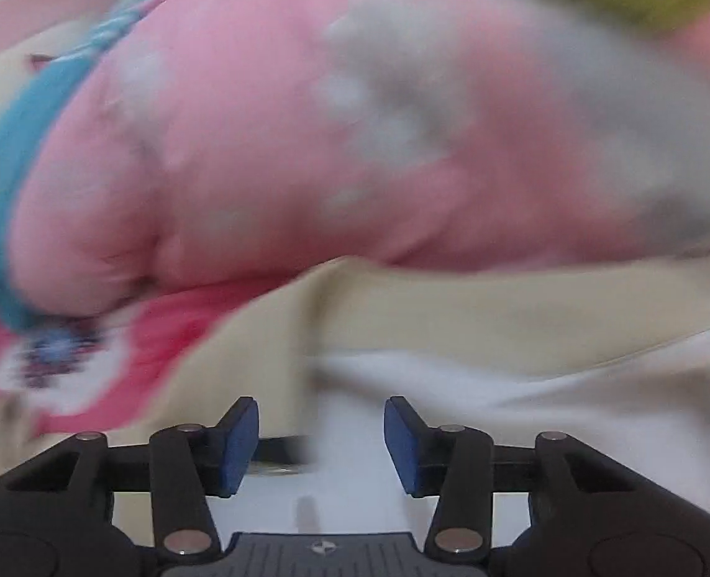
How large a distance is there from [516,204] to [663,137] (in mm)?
92

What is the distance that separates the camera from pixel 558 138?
0.214 metres

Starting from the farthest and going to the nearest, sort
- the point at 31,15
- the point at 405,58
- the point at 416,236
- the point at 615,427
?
the point at 31,15
the point at 416,236
the point at 405,58
the point at 615,427

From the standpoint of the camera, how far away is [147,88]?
28.4 cm

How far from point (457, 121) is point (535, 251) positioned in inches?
3.38

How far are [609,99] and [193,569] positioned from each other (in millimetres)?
242

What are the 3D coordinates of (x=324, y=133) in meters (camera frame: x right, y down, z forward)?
(-0.017, -0.088, 0.257)

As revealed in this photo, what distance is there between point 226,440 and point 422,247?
20.8cm

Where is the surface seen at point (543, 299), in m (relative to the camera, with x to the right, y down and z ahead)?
(0.089, 0.005, 0.207)

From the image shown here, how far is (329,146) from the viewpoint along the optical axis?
10.19 inches

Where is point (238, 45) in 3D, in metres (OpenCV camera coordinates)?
(-0.070, -0.151, 0.256)

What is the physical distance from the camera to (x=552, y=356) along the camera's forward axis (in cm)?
18.9

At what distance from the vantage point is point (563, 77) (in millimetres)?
198

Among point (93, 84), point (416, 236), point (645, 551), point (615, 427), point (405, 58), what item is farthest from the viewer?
point (93, 84)

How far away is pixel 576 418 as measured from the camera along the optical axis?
0.566 ft

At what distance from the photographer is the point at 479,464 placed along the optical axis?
0.268ft

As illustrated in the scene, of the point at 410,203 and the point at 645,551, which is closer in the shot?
the point at 645,551

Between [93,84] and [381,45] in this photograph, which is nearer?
[381,45]

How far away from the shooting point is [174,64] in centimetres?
27.1

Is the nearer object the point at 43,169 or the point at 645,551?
the point at 645,551

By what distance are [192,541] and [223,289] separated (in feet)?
1.023

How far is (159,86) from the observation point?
27.6cm

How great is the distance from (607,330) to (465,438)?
0.126 metres
